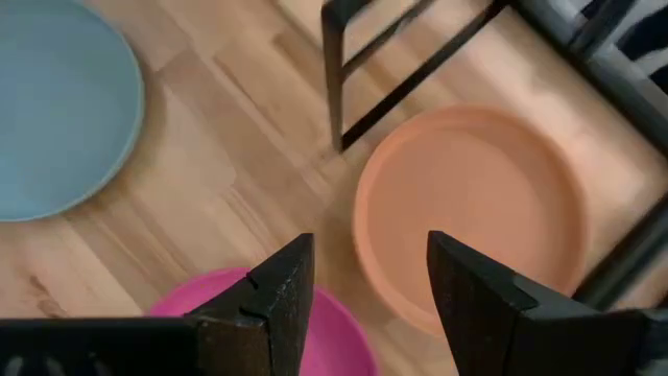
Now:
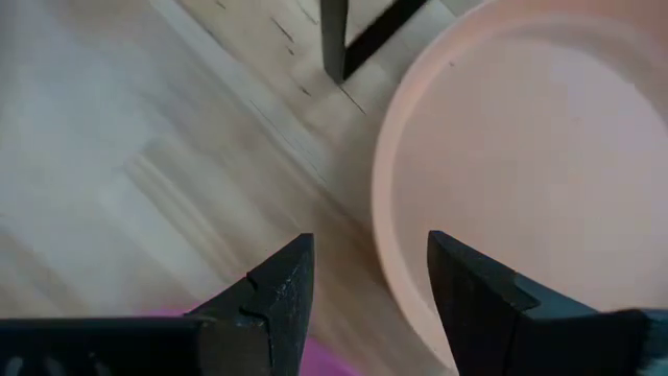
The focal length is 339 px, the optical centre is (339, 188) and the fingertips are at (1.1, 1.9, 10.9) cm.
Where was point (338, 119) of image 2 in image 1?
[339, 173]
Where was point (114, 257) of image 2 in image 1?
[213, 243]
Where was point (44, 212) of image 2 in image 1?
[178, 215]
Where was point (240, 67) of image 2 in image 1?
[287, 142]
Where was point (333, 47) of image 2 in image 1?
[335, 134]
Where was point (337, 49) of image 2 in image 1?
[337, 135]
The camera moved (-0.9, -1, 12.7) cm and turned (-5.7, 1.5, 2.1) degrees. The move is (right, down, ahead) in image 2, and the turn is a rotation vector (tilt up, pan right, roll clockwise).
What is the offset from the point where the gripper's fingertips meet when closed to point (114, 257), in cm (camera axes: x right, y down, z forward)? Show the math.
In image 1: (213, 243)
Lens distortion: small
With the camera's turn undone = (213, 243) rotated by (5.7, -1.5, -2.1) degrees = (206, 214)
Parallax in x = 206 - 114 = 92 px
Pixels from centre = 206 - 339 = -133 px
Depth = (focal length * move right - pixels from centre * move ahead) / parallax = (339 * (-0.9) - (-133) * 12.7) / 92 = (-305.1 - (-1689.1)) / 92 = 1384 / 92 = 15.0 cm
Right of the camera ~ -10.1 cm
Down from the camera ~ 3.1 cm
From the fingertips = (right, down, depth) - fingertips = (-10.1, 3.1, 15.0) - (1.1, 1.9, 10.9) = (-11.2, 1.2, 4.1) cm
Between the fingers? no
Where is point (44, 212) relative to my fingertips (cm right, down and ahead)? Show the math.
In image 1: (178, 215)
Lens distortion: small
With the camera's turn undone = (178, 215) rotated by (5.7, -1.5, -2.1) degrees = (168, 187)
Parallax in x = 168 - 44 = 124 px
Pixels from centre = 168 - 339 = -171 px
Depth = (focal length * move right - pixels from centre * move ahead) / parallax = (339 * (-0.9) - (-171) * 12.7) / 124 = (-305.1 - (-2171.7)) / 124 = 1866.6 / 124 = 15.1 cm
Right of the camera ~ -13.4 cm
Down from the camera ~ 1.1 cm
From the fingertips = (right, down, depth) - fingertips = (-13.4, 1.1, 15.1) - (1.1, 1.9, 10.9) = (-14.5, -0.8, 4.2) cm
Between the fingers? no
